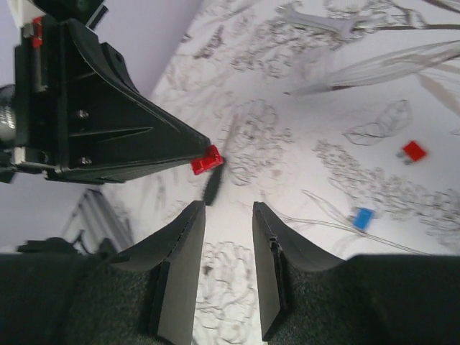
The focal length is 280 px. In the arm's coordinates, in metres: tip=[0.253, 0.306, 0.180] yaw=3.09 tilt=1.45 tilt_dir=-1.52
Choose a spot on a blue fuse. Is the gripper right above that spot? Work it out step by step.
Blue fuse: at (363, 218)
Going straight down, the gripper lands at: (344, 265)
Gap right in the image ≈ 0.027 m
Gap up in the image ≈ 0.037 m
Image right, in the arm's axes = (cos(yaw), sin(yaw)) = (cos(3.09), sin(3.09)) = (-0.999, 0.052)
Image up, in the arm's axes = (-sin(yaw), cos(yaw)) = (-0.052, -0.999)
Move = gap right * image right + gap up * image up = 0.027 * (-0.999, 0.052) + 0.037 * (-0.052, -0.999) = (-0.029, -0.036) m
New position = tip + move = (0.253, 0.306) + (-0.029, -0.036) = (0.224, 0.270) m
Length of the move = sqrt((-0.029)^2 + (-0.036)^2) = 0.046 m
Lined up (within 0.02 m)? 0.046 >= 0.02, so no
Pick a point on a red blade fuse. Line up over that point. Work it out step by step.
Red blade fuse: at (213, 159)
Going straight down, the gripper lands at: (344, 265)
Gap right in the image ≈ -0.005 m
Gap up in the image ≈ 0.031 m
Image right, in the arm's axes = (cos(yaw), sin(yaw)) = (cos(3.09), sin(3.09)) = (-0.999, 0.052)
Image up, in the arm's axes = (-sin(yaw), cos(yaw)) = (-0.052, -0.999)
Move = gap right * image right + gap up * image up = -0.005 * (-0.999, 0.052) + 0.031 * (-0.052, -0.999) = (0.003, -0.031) m
New position = tip + move = (0.253, 0.306) + (0.003, -0.031) = (0.256, 0.275) m
Length of the move = sqrt(0.003^2 + (-0.031)^2) = 0.031 m
Already lined up (within 0.02 m)? 0.031 >= 0.02, so no
